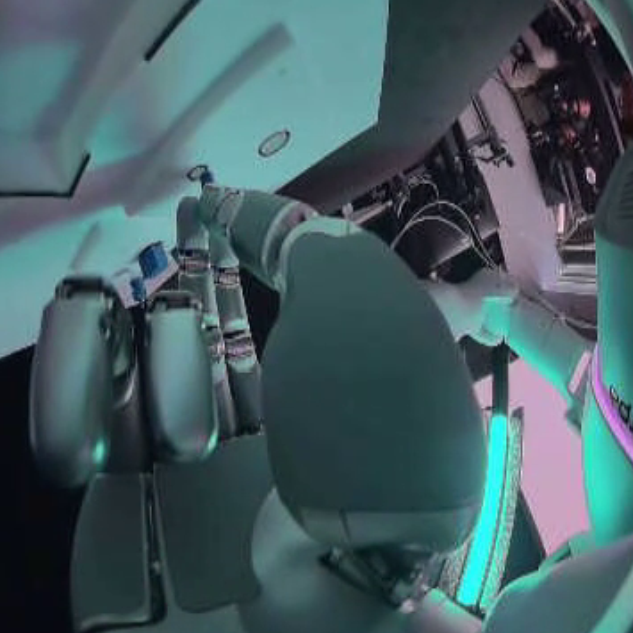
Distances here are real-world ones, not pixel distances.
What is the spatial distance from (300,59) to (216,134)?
50 millimetres

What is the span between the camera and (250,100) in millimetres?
90

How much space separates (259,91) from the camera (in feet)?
0.29

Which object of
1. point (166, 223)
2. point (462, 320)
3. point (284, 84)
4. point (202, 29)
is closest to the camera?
point (202, 29)

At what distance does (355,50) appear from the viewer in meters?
0.10

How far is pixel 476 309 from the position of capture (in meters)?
0.42

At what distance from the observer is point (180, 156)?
9.3 centimetres

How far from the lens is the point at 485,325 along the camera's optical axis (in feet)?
1.44

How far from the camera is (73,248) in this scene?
0.09 metres

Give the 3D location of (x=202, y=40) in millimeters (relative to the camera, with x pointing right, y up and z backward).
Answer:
(-35, 73, -51)

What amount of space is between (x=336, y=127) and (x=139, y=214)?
0.16m

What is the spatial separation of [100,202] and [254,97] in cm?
8.9

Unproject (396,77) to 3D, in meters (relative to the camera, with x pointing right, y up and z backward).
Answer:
(0.069, 0.144, -0.145)

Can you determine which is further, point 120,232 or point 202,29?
point 120,232

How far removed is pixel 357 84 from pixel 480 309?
436mm

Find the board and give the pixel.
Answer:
[122, 25]

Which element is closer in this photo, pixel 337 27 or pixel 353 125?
pixel 337 27

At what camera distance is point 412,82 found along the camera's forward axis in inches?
6.44
